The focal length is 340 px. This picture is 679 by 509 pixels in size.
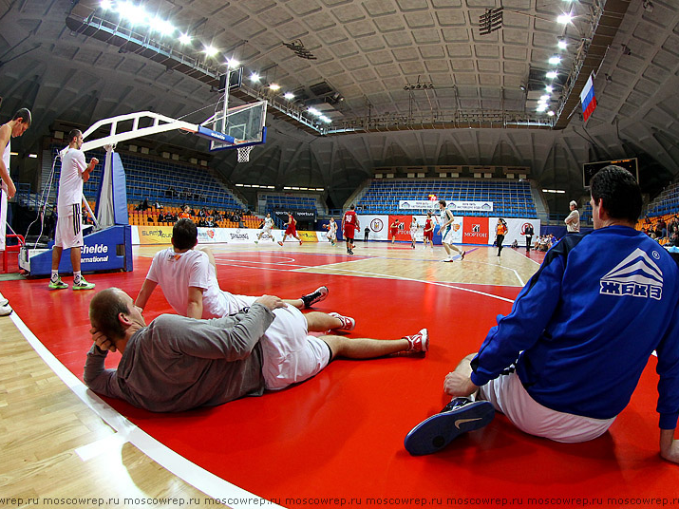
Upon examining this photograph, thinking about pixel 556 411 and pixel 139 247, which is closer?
pixel 556 411

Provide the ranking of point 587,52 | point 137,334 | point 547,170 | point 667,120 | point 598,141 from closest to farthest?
point 137,334 → point 587,52 → point 667,120 → point 598,141 → point 547,170

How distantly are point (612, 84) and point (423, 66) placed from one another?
10.6m

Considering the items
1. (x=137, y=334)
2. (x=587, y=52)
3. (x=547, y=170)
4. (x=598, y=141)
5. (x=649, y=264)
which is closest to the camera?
(x=649, y=264)

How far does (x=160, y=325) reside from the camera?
1535 mm

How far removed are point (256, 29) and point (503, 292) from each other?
62.2 ft

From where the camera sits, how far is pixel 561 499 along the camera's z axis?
3.89 ft

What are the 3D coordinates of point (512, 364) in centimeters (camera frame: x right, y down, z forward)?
(81, 51, 158)

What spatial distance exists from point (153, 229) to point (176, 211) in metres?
8.93

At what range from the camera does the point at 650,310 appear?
4.16ft

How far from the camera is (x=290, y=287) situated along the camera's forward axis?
537cm

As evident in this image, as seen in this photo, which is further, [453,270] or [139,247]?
[139,247]

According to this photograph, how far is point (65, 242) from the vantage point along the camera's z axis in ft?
14.9

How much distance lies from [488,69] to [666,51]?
26.1 ft

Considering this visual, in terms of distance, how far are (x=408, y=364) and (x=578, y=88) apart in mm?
21414

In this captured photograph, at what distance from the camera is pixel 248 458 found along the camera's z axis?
1368 mm

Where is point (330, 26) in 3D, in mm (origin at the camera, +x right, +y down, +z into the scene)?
(-438, -11807, 17487)

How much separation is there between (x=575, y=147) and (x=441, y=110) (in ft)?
42.7

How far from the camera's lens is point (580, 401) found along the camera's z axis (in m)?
1.38

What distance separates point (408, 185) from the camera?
1433 inches

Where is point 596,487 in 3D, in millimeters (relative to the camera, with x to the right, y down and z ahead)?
(952, 862, 1251)

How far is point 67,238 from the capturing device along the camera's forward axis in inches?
179
